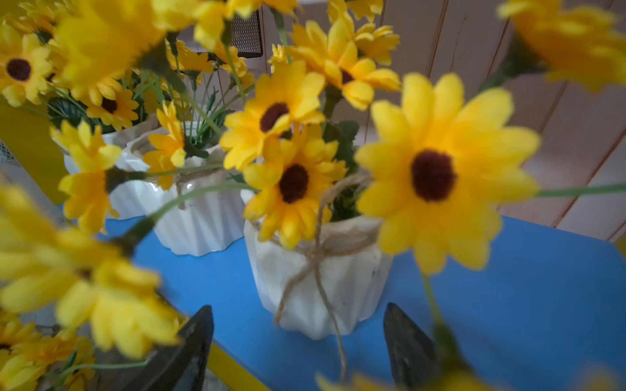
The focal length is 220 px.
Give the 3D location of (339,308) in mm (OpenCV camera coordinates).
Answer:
(21, 56, 113)

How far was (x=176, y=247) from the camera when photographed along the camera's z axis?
18.5cm

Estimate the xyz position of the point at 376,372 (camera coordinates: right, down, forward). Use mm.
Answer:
(40, 89, 116)

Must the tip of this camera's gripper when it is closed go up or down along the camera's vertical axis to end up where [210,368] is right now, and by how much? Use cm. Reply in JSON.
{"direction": "down", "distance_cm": 12.5}

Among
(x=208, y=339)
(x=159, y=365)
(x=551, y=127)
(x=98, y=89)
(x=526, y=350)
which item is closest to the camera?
(x=159, y=365)

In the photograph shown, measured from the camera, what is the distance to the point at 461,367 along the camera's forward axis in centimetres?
6.4

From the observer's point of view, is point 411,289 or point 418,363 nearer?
point 418,363

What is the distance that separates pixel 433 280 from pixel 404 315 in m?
0.09

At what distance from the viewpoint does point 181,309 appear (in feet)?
0.49

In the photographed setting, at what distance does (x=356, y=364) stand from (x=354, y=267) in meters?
0.06

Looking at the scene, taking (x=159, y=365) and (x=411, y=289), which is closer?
(x=159, y=365)

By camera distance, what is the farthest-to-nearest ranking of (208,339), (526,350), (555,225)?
(555,225) → (526,350) → (208,339)

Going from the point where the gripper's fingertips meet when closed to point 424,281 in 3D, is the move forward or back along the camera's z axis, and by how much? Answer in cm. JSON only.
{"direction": "forward", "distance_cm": 5.3}

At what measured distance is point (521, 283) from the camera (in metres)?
0.15

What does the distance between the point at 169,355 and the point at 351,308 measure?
0.277 feet

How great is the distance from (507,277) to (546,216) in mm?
262

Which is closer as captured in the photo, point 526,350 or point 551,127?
point 526,350

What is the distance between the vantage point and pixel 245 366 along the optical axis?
12.2 cm

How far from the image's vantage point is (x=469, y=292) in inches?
5.75

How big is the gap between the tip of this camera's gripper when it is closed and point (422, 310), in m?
0.09

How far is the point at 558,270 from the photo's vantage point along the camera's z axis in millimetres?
154

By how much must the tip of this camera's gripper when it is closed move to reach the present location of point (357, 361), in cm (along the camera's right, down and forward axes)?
(3.1, 3.6, 2.5)

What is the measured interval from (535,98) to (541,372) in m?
0.30

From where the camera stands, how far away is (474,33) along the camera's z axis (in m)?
0.27

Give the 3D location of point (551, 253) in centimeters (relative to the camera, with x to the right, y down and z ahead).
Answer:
(19.0, 4.2, 16.5)

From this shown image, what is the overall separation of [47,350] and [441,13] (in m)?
0.49

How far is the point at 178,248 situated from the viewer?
18.5 cm
